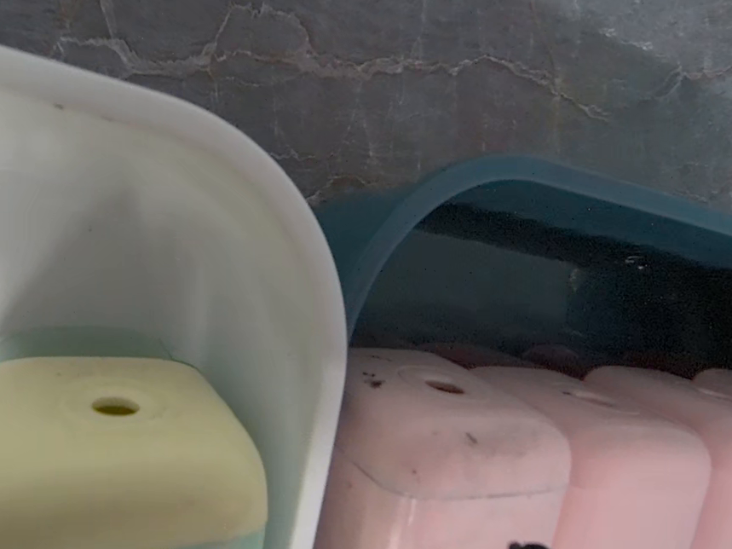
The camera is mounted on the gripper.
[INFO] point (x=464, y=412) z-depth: 137 millimeters
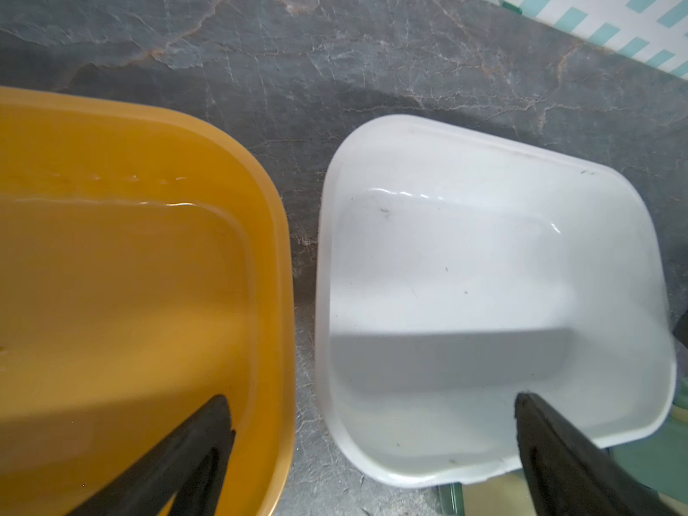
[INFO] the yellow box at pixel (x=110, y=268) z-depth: 159 millimeters
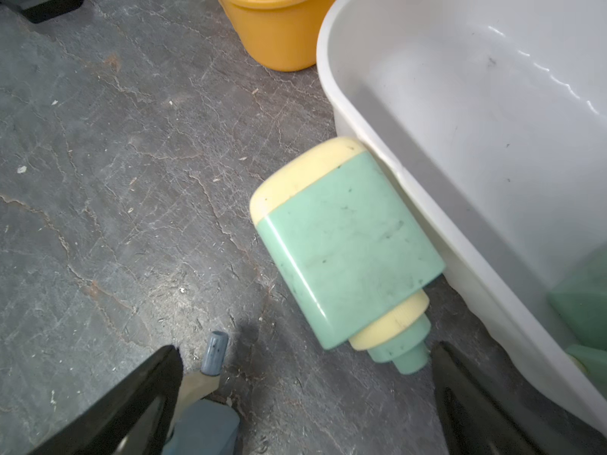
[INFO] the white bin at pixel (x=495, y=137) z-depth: 171 millimeters
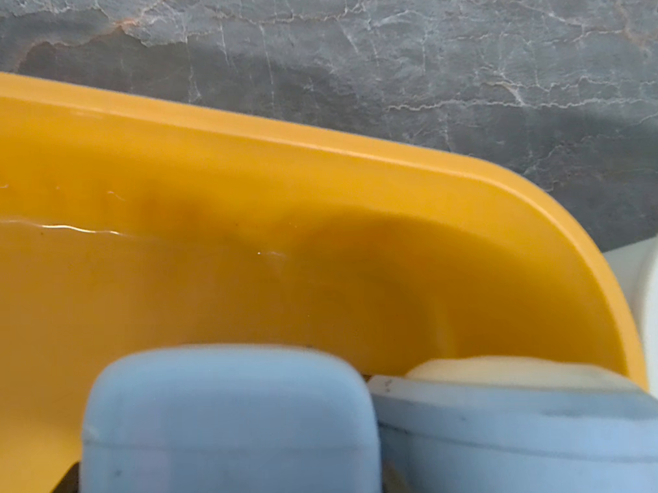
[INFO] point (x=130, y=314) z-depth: 140 millimeters
